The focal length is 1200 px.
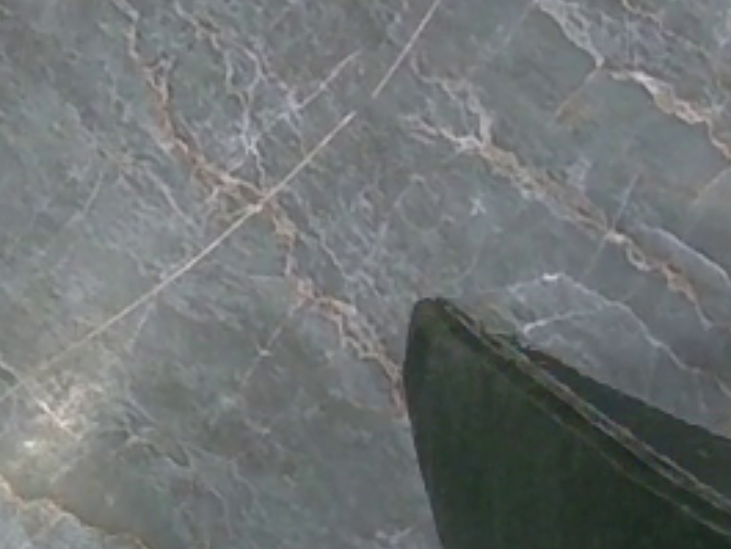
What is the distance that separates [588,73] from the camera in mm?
192

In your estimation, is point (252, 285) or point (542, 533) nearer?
point (542, 533)

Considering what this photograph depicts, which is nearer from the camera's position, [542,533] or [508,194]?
[542,533]

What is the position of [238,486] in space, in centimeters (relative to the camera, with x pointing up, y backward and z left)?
(-3.5, -19.7, 2.1)

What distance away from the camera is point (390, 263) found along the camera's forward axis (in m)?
0.194

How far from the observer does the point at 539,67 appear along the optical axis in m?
0.191

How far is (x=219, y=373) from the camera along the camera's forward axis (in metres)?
0.195

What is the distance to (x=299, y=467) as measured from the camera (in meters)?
0.198

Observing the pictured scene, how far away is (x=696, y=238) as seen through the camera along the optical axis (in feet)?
0.645

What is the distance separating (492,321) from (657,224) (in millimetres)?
28

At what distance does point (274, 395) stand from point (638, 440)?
0.097m

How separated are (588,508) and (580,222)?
9.4 cm

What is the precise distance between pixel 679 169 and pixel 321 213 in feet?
0.176

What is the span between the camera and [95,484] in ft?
0.642

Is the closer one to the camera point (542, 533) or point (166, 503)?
point (542, 533)

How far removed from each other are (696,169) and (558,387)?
0.088 meters

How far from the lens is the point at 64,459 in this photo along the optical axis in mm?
195

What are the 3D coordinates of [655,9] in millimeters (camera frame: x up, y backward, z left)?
(40, -191, -42)

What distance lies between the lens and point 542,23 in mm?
190

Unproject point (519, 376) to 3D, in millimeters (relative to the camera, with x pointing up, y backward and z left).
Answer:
(-10, -121, -14)

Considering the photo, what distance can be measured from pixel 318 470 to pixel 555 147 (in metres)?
0.063
